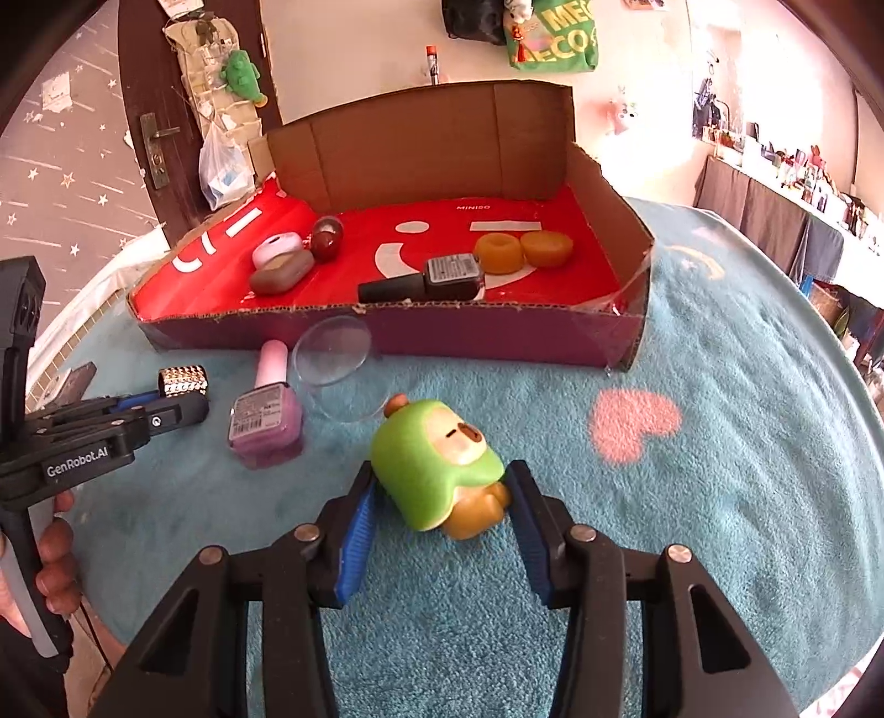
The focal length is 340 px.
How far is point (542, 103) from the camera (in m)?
0.237
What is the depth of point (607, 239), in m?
0.166
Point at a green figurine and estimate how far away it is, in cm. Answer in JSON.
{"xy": [437, 467], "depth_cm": 9.1}
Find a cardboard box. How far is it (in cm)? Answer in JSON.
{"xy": [498, 146], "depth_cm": 28.6}
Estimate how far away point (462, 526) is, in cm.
9.0
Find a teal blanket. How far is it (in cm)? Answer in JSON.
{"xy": [452, 634], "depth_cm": 8.8}
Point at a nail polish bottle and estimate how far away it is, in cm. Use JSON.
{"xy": [265, 417], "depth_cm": 13.6}
